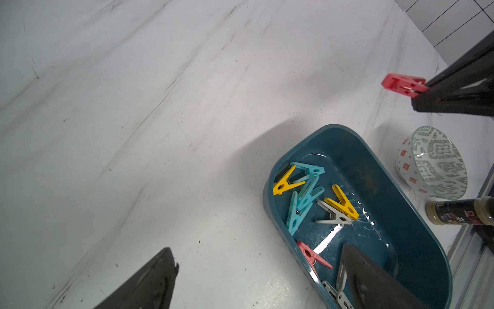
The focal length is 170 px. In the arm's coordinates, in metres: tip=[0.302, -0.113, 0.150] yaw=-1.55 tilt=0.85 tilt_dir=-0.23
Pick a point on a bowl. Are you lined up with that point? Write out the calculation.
Bowl: at (429, 166)
Going straight down, the gripper lands at: (223, 234)
Offset right in the image: about 0.387 m
Offset up in the image: about 0.106 m
Image right, in the arm's axes = (cos(yaw), sin(yaw)) = (cos(-1.55), sin(-1.55)) = (0.021, -1.000)
Image up, in the arm's axes = (-sin(yaw), cos(yaw)) = (1.000, 0.021)
Move = offset right * image right + offset up * image up = 0.387 * (0.021, -1.000) + 0.106 * (1.000, 0.021) = (0.114, -0.385) m
Target = tip + move = (0.302, -0.113) + (0.114, -0.385) = (0.416, -0.498) m
Distance to move = sqrt(0.114^2 + (-0.385)^2) = 0.402 m
Lined up (within 0.02 m)? 0.402 >= 0.02, so no
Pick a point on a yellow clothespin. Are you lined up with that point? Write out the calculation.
Yellow clothespin: at (343, 206)
Going straight down, the gripper lands at: (223, 234)
Offset right in the image: about 0.175 m
Offset up in the image: about 0.033 m
Image right, in the arm's axes = (cos(yaw), sin(yaw)) = (cos(-1.55), sin(-1.55)) = (0.021, -1.000)
Image up, in the arm's axes = (-sin(yaw), cos(yaw)) = (1.000, 0.021)
Move = offset right * image right + offset up * image up = 0.175 * (0.021, -1.000) + 0.033 * (1.000, 0.021) = (0.037, -0.174) m
Target = tip + move = (0.302, -0.113) + (0.037, -0.174) = (0.339, -0.287) m
Distance to move = sqrt(0.037^2 + (-0.174)^2) = 0.178 m
Lined up (within 0.02 m)? 0.178 >= 0.02, so no
